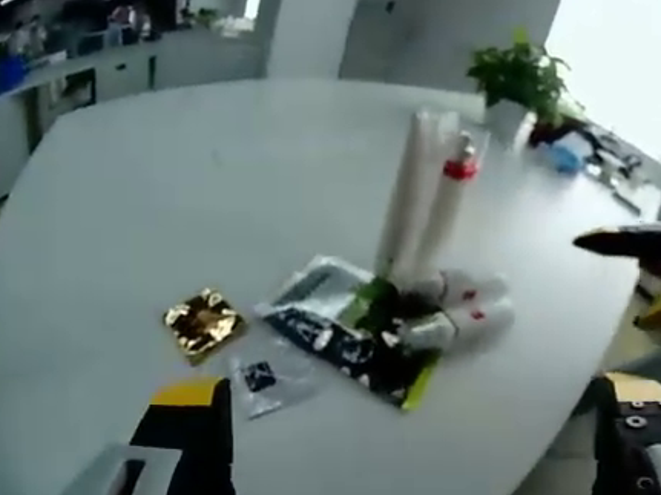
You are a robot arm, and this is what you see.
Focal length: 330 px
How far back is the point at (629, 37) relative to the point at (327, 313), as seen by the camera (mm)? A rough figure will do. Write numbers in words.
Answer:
seven hundred seventy-seven millimetres
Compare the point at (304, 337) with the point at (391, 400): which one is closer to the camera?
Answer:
the point at (391, 400)
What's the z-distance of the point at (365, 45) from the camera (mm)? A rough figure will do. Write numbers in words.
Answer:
two thousand eight hundred forty-three millimetres
